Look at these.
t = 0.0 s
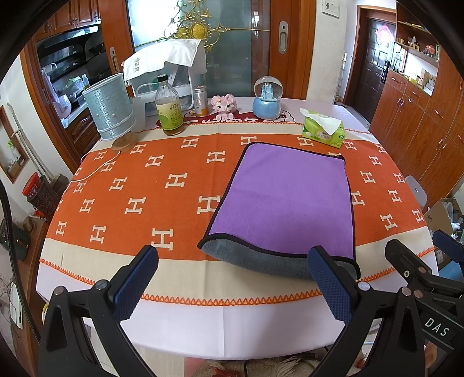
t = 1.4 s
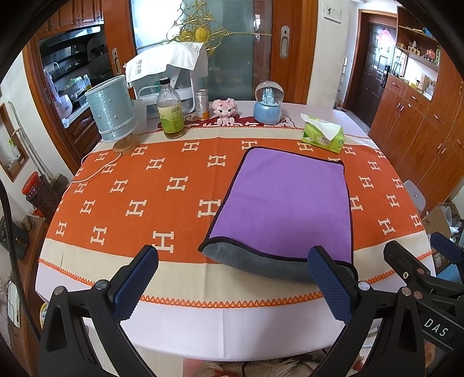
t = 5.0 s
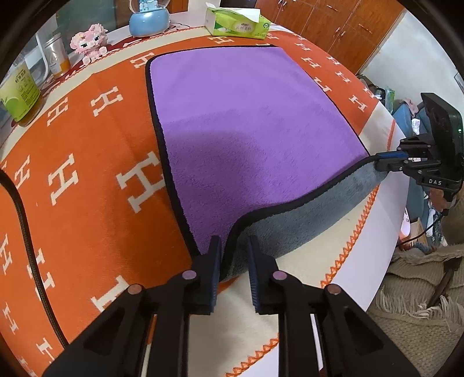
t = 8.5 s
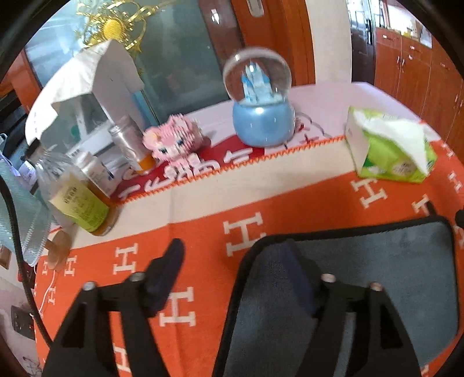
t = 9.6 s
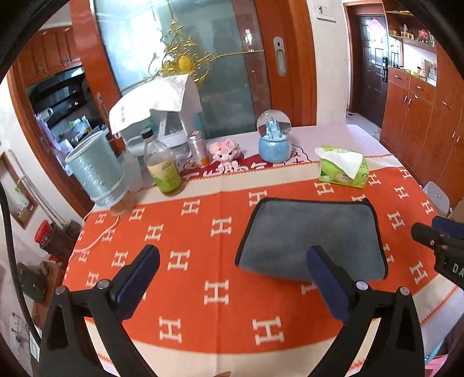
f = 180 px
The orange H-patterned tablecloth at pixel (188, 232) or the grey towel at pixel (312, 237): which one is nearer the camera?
grey towel
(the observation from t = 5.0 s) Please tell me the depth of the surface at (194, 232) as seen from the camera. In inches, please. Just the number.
5.5
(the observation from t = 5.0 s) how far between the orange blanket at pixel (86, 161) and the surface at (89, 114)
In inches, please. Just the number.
3.2
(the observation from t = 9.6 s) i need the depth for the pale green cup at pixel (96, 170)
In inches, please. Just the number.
13.9
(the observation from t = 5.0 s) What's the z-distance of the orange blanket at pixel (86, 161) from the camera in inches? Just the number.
5.6
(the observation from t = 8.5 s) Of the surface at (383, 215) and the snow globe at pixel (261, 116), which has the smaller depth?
surface at (383, 215)
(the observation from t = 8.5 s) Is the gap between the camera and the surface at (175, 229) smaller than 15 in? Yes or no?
Yes.
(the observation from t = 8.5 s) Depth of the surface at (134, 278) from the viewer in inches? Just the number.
2.8
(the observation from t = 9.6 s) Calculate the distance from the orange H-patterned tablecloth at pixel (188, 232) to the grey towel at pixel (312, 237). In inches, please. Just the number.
10.6
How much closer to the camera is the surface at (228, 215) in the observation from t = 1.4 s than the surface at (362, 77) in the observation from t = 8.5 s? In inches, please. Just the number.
2.4
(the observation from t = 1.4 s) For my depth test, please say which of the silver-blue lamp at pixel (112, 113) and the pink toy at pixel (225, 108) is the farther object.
pink toy
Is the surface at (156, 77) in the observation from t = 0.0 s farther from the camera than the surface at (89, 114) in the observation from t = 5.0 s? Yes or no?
Yes.
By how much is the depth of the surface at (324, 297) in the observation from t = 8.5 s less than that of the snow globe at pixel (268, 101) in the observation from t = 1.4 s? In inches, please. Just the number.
18.8
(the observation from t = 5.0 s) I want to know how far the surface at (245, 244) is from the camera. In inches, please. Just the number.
5.2
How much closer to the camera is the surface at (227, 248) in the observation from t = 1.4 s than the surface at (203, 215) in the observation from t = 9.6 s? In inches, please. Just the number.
5.5
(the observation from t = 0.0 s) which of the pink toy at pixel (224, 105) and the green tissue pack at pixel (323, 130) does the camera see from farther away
pink toy
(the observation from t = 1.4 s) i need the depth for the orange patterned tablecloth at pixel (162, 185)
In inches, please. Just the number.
16.3
